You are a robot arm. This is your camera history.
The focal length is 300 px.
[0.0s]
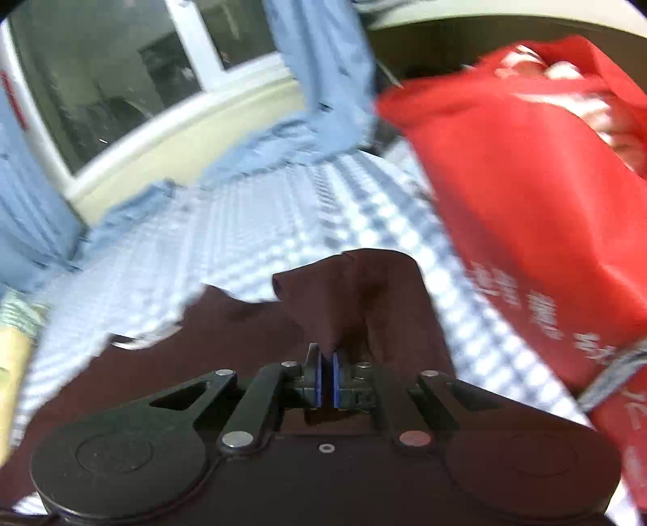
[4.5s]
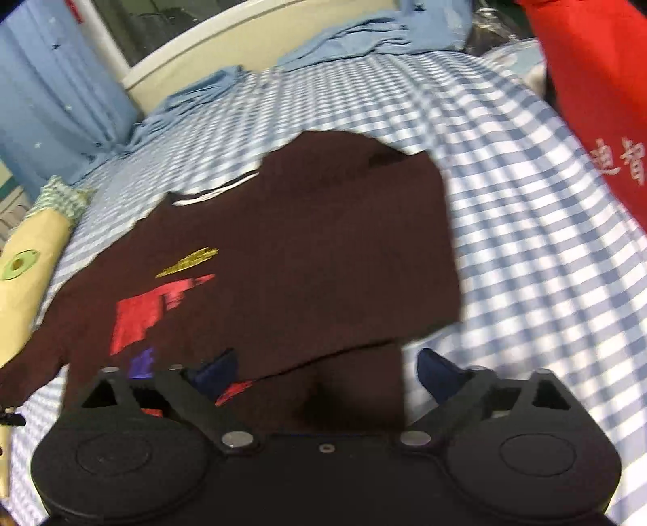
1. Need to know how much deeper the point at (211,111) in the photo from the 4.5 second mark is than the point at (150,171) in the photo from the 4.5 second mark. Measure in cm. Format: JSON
{"value_cm": 12.5}
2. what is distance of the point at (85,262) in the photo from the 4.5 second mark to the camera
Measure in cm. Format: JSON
{"value_cm": 55.9}
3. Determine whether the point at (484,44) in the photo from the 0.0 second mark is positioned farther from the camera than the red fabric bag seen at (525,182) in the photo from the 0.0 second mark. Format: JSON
{"value": true}
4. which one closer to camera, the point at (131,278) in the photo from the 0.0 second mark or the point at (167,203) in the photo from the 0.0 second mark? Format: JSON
{"value": "point at (131,278) in the photo from the 0.0 second mark"}
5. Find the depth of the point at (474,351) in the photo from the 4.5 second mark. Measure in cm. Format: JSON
{"value_cm": 21.8}
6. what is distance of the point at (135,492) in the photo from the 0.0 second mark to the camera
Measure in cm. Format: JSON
{"value_cm": 3.4}
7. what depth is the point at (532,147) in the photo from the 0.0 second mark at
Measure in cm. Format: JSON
{"value_cm": 16.8}
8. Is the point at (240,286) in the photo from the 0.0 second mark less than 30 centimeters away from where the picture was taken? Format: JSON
{"value": false}
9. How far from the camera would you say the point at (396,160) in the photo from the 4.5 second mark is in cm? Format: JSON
{"value_cm": 32.3}
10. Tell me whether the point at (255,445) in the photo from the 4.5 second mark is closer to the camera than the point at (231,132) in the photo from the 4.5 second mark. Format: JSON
{"value": true}
